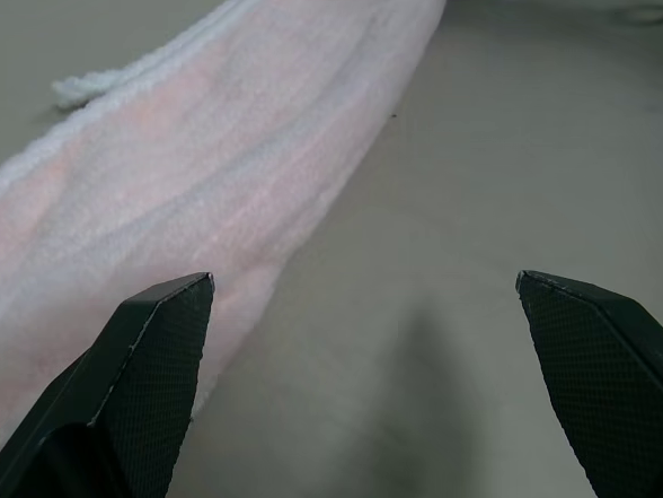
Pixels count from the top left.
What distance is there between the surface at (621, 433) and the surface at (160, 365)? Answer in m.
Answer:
0.073 metres.
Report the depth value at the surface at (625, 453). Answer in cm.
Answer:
6.6 centimetres.
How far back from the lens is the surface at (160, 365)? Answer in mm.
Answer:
73 millimetres.
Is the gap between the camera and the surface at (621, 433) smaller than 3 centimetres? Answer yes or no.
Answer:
No.
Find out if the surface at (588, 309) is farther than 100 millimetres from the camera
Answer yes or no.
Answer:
No.
